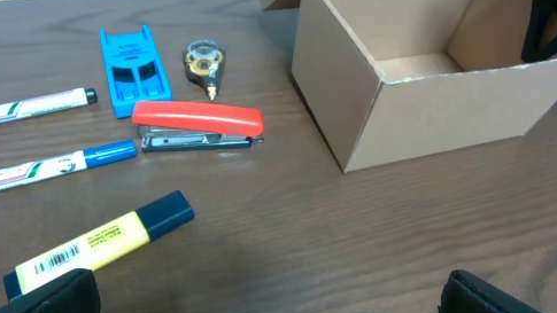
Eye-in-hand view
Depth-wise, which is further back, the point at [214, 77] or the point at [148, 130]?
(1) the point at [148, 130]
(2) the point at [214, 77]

(2) the point at [214, 77]

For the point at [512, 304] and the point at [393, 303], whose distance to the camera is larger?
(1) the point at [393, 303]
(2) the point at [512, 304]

(1) the point at [393, 303]

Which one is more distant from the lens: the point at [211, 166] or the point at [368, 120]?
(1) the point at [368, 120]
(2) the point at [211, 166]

(2) the point at [211, 166]

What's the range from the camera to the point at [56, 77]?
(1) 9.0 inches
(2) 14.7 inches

(2) 14.7 inches

